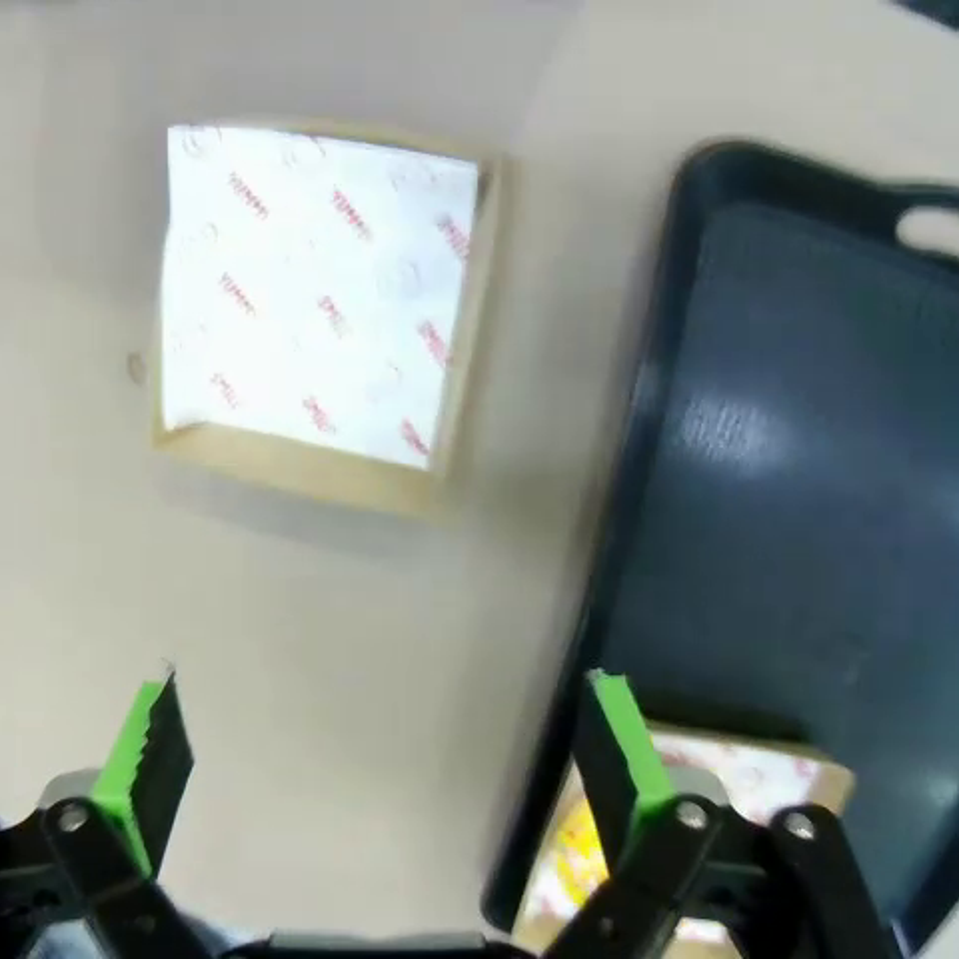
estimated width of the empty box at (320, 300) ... 137 mm.
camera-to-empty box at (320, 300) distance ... 300 mm.
